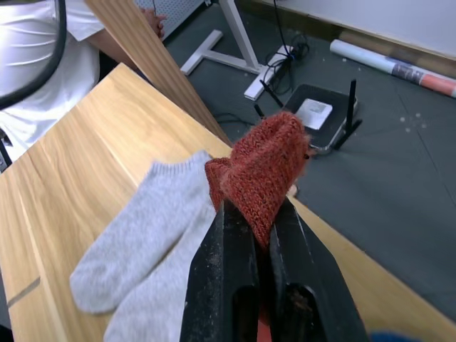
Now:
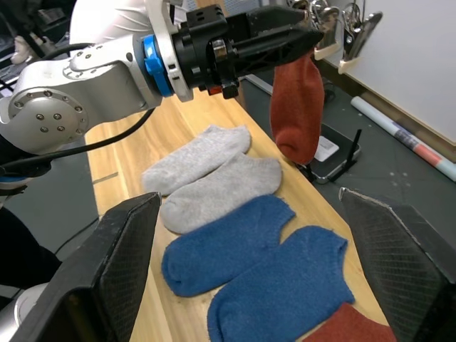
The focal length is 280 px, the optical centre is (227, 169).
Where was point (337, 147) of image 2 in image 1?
[330, 107]
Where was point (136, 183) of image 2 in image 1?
[66, 293]
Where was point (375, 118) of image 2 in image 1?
[363, 59]
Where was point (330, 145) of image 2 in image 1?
[322, 107]
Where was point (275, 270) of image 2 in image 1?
out of view
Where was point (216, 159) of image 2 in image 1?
[173, 225]
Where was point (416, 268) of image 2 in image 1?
on the gripper
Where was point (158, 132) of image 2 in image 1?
[85, 191]
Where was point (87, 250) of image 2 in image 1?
on the gripper
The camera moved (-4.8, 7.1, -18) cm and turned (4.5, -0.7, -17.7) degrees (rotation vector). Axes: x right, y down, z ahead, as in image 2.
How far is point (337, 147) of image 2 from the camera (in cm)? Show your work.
Same point in image 1: (330, 107)
Lens distortion: small
Corrected for the turn = (330, 107) rotated by (-4.5, 0.7, 17.7) degrees = (343, 164)
Disparity in y = 164 − 147 = 17 px
Pixels from centre = 164 − 169 = -5 px
Depth = (focal length × move down − pixels from centre × move ahead) ÷ disparity = (280 × 7.1 − (-5) × (-18)) ÷ 17 = (1988 − 90) ÷ 17 = 1898 ÷ 17 = 111.6 cm
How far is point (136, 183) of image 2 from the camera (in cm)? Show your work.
Same point in image 1: (66, 293)
Lens distortion: small
Corrected for the turn = (66, 293) rotated by (-4.5, 0.7, 17.7) degrees = (31, 262)
Disparity in x = 31 − 136 = -105 px
Pixels from centre = 31 − 227 = -196 px
Depth = (focal length × move right − pixels from centre × move ahead) ÷ disparity = (280 × (-4.8) − (-196) × (-18)) ÷ (-105) = (-1344 − 3528) ÷ (-105) = -4872 ÷ (-105) = 46.4 cm
